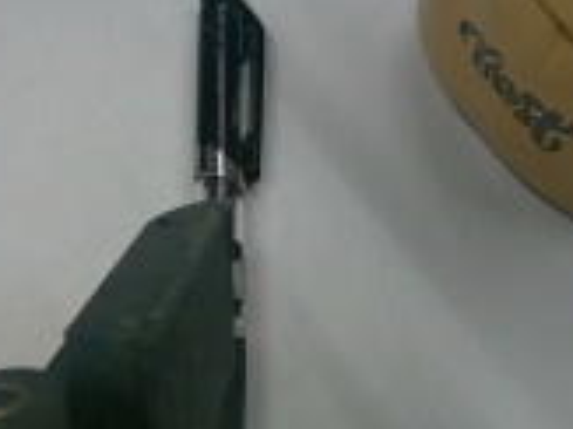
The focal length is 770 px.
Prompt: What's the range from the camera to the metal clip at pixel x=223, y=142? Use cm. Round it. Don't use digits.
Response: seventeen centimetres

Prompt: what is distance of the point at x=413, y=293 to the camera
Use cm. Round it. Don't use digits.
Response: seventeen centimetres

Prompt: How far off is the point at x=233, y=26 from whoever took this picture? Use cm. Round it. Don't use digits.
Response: eighteen centimetres

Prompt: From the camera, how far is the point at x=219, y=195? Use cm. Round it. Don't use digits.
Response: seventeen centimetres

